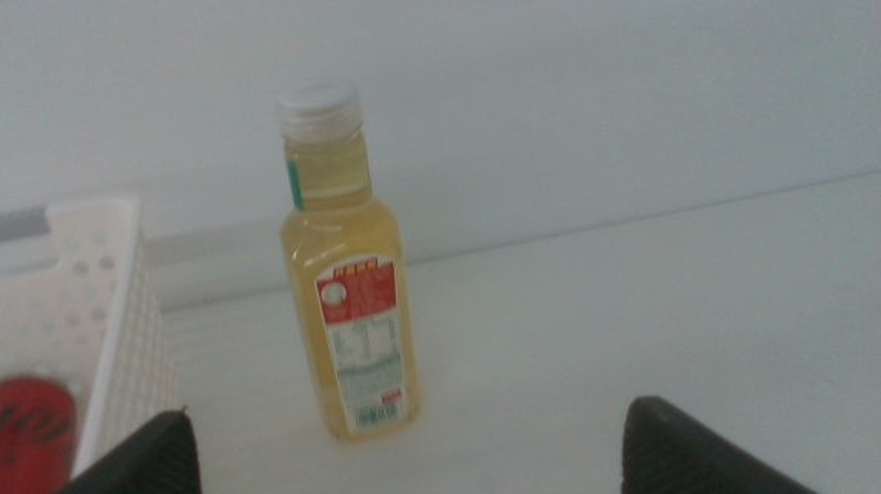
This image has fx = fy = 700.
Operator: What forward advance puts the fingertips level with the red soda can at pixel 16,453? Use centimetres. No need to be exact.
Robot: Approximately 22 cm.
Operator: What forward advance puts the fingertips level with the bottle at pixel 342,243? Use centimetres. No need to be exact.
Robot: Approximately 24 cm.
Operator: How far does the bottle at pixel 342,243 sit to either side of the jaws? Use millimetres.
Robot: 27 mm to the left.
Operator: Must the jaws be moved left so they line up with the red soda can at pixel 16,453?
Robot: Yes.
